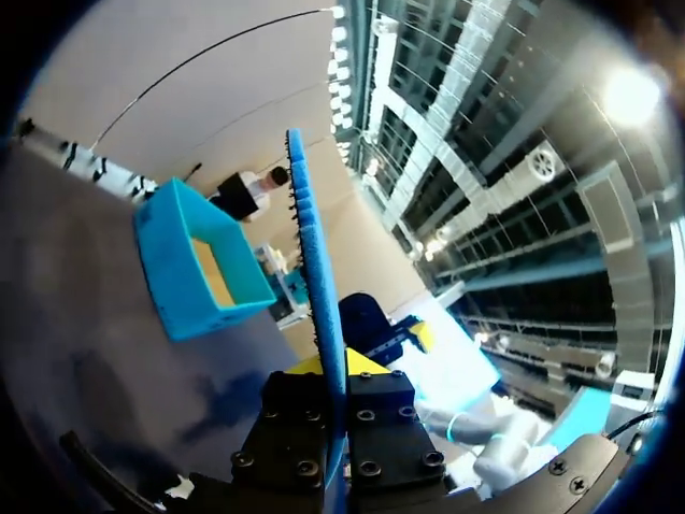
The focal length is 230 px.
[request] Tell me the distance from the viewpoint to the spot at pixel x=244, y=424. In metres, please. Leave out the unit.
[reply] 0.35
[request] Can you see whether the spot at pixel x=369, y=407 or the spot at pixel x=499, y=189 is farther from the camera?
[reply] spot at pixel x=499, y=189
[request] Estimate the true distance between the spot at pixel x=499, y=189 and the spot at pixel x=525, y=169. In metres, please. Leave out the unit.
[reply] 0.80
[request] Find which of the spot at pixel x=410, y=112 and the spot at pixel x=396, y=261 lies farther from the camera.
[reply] spot at pixel x=410, y=112
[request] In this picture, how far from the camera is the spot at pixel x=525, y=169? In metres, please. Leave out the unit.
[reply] 2.78
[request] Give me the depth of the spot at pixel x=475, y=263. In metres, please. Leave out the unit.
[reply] 5.65
